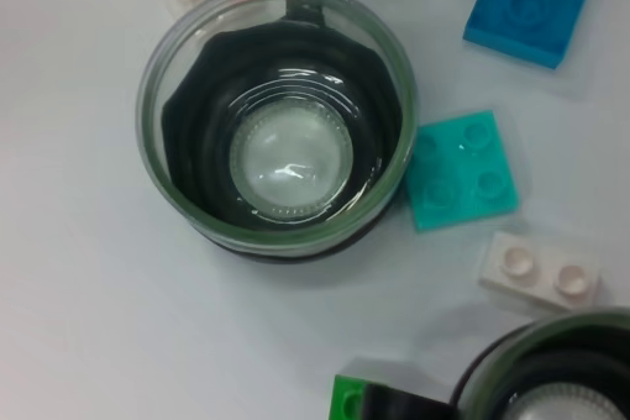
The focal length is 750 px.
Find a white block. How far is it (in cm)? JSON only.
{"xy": [541, 268], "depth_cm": 22.5}
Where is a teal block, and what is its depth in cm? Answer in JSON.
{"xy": [462, 171], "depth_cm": 23.5}
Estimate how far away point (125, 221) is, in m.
0.248
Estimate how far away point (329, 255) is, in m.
0.234
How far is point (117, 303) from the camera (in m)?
0.240
